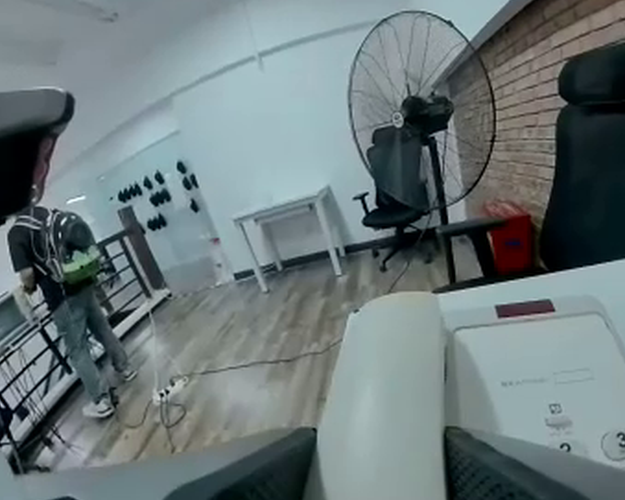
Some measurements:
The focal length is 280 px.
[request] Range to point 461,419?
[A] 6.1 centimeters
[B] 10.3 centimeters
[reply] B
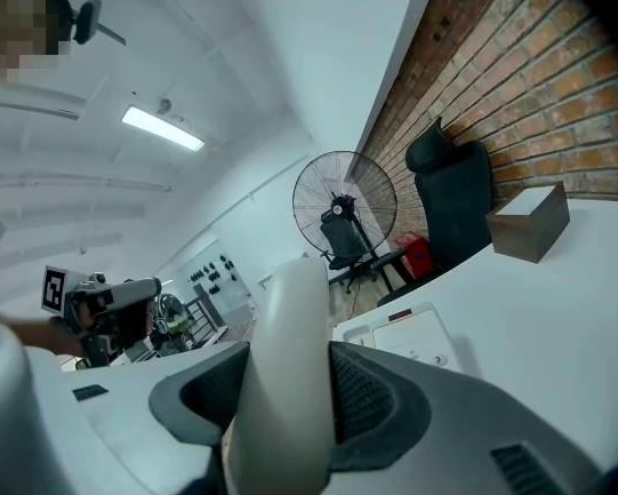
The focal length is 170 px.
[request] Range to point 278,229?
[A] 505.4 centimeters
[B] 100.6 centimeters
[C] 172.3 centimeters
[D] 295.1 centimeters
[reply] D
